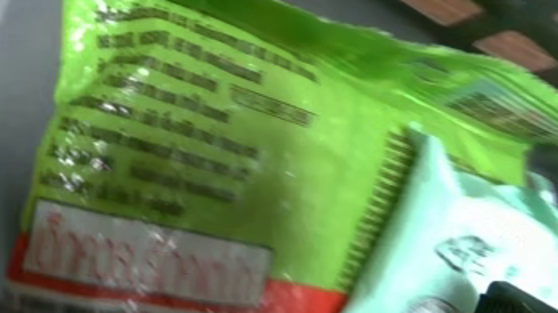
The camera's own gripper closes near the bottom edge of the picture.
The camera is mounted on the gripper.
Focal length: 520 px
Identify whether the end effector should move up or down in the wrist image to point at the green packet located at 224,158.
up

How far off is the green packet located at 224,158 from whoever took this picture?
8.5 cm

